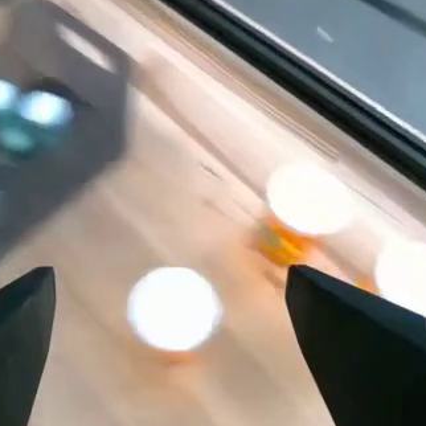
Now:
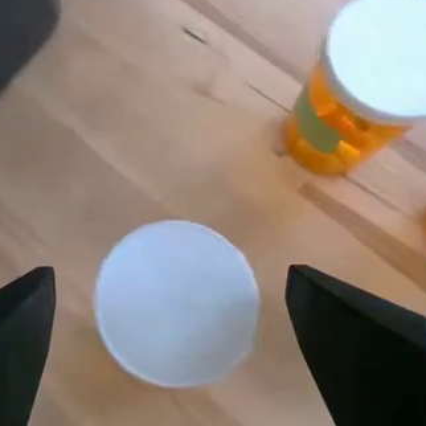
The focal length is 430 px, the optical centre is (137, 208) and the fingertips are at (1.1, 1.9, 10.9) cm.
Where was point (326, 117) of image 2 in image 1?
[273, 228]
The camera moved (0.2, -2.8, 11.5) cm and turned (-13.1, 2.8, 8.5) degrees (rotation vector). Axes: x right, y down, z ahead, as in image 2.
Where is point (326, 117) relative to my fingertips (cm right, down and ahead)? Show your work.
Same point in image 1: (273, 228)
Lens distortion: small
Without the rotation = (273, 228) rotated by (13.1, -2.8, -8.5) degrees = (247, 110)
Shift in x = 247 - 326 = -79 px
Pixels from centre = 247 - 137 = 110 px
Depth = (focal length * move right - pixels from centre * move ahead) / shift = (430 * 0.2 - 110 * 11.5) / (-79) = (86 - 1265) / (-79) = -1179 / (-79) = 14.9 cm
Right of the camera = (x - centre x) * depth / focal length = (326 - 137) * 14.9 / 430 = 6.5 cm
Down from the camera = (y - centre y) * depth / focal length = (117 - 208) * 14.9 / 430 = -3.2 cm
Offset = (right, down, depth) - fingertips = (6.5, -3.2, 14.9) - (1.1, 1.9, 10.9) = (5.4, -5.1, 4.0) cm
Would the fingertips close on that exact spot? no
